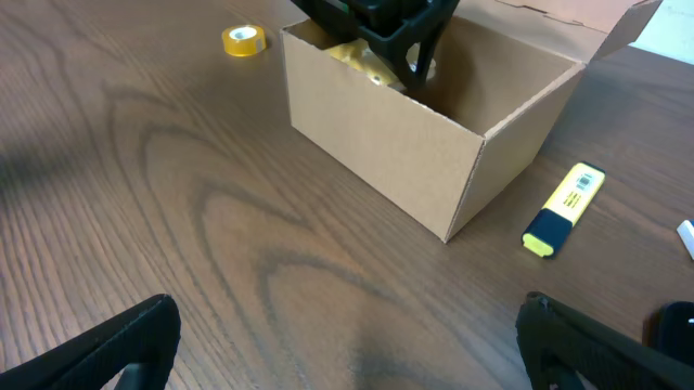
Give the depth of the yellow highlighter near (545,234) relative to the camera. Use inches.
10.0 inches
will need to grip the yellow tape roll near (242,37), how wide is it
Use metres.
0.053 metres
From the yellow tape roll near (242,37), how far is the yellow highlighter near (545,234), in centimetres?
41.2 centimetres
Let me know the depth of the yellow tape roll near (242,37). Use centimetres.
45.2 centimetres
